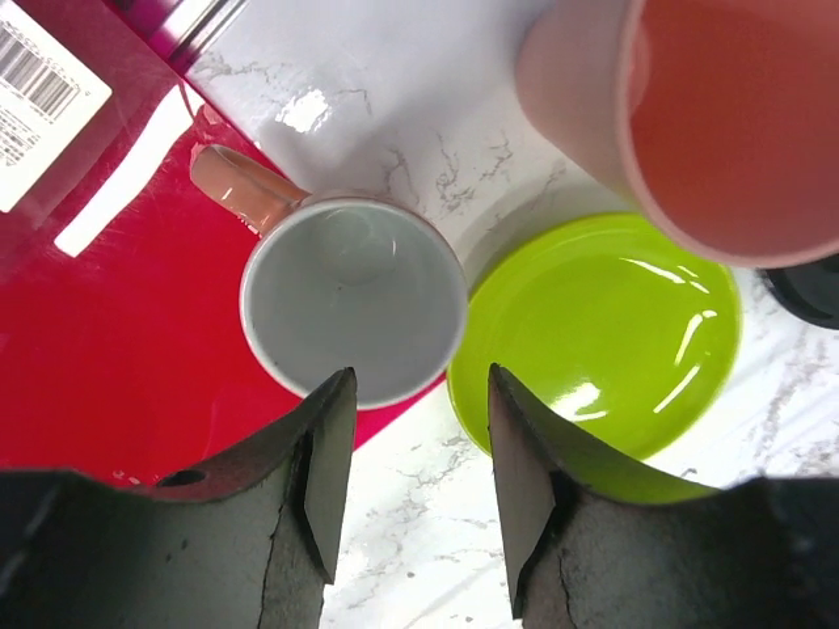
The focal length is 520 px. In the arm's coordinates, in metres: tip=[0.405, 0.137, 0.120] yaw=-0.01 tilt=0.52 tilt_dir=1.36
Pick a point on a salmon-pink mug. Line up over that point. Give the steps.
Salmon-pink mug: at (698, 105)
Going straight down, the gripper lands at: (413, 343)
Offset right in the image ≈ 0.106 m
Offset up in the image ≈ 0.075 m
Image right, in the arm's axes = (cos(yaw), sin(yaw)) = (cos(-0.01), sin(-0.01)) = (1.000, -0.010)
Image up, in the arm's axes = (-sin(yaw), cos(yaw)) = (0.010, 1.000)
Move = offset right × image right + offset up × image up = 0.106 × (1.000, -0.010) + 0.075 × (0.010, 1.000) = (0.107, 0.074) m
New position = tip + move = (0.405, 0.137) + (0.107, 0.074) = (0.512, 0.211) m
Length of the move = √(0.107² + 0.074²) = 0.130 m
Lined up before the move (within 0.02 m)? 0.130 ≥ 0.02, so no
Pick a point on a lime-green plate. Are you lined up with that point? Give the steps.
Lime-green plate: at (610, 320)
Going straight down, the gripper lands at: (413, 343)
Offset right in the image ≈ 0.106 m
Offset up in the image ≈ -0.026 m, after correcting for the viewing angle (in raw pixels, the point is above the landing spot)
Image right, in the arm's axes = (cos(yaw), sin(yaw)) = (cos(-0.01), sin(-0.01)) = (1.000, -0.010)
Image up, in the arm's axes = (-sin(yaw), cos(yaw)) = (0.010, 1.000)
Move = offset right × image right + offset up × image up = 0.106 × (1.000, -0.010) + (-0.026) × (0.010, 1.000) = (0.106, -0.027) m
New position = tip + move = (0.405, 0.137) + (0.106, -0.027) = (0.511, 0.110) m
Length of the move = √(0.106² + (-0.027)²) = 0.109 m
Lined up (within 0.02 m)? 0.109 ≥ 0.02, so no
